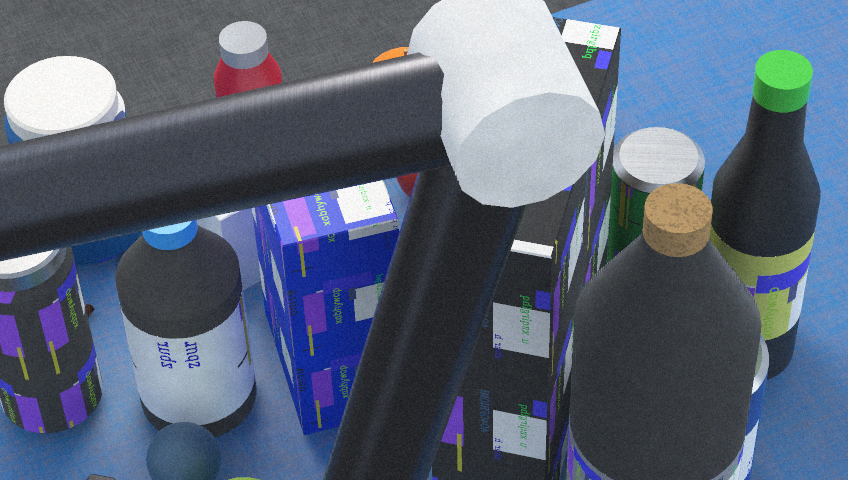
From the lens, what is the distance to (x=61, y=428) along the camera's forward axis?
4.009 feet

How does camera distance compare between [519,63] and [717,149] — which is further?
[717,149]

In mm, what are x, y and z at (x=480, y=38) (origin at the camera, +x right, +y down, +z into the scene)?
(21, -75, 771)

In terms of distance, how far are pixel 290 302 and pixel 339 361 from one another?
6.6cm

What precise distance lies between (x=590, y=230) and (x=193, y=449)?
25.7cm

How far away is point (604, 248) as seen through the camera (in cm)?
121.4

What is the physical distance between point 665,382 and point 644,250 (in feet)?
0.21

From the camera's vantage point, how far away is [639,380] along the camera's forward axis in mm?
949

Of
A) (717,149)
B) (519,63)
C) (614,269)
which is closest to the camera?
(519,63)

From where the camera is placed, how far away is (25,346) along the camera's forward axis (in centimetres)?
116.2

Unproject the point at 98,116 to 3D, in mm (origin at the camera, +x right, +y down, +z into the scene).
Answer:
(-194, -74, 1234)

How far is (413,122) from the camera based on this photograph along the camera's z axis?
2.545 ft

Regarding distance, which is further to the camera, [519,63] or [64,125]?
[64,125]

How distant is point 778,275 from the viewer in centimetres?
116.9

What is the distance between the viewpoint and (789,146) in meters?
1.11

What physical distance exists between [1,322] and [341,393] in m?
0.20

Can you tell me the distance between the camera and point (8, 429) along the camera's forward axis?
1.23 metres
